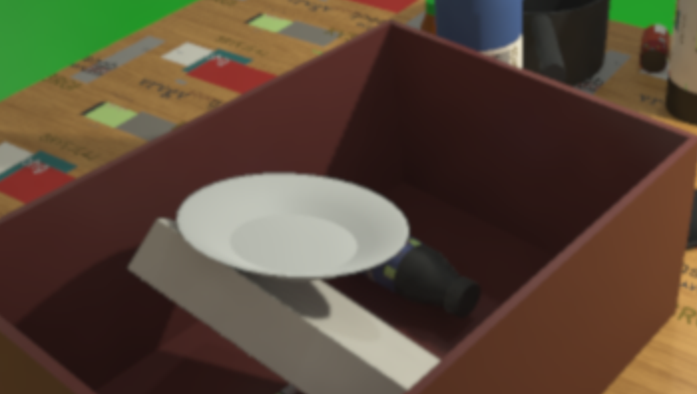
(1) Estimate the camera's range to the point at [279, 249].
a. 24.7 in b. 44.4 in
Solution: a. 24.7 in
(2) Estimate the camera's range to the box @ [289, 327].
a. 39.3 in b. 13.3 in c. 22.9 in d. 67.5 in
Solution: c. 22.9 in
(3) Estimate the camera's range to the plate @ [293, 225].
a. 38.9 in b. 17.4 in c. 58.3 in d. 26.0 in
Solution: d. 26.0 in
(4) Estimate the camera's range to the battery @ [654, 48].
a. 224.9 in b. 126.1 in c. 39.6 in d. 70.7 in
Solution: c. 39.6 in
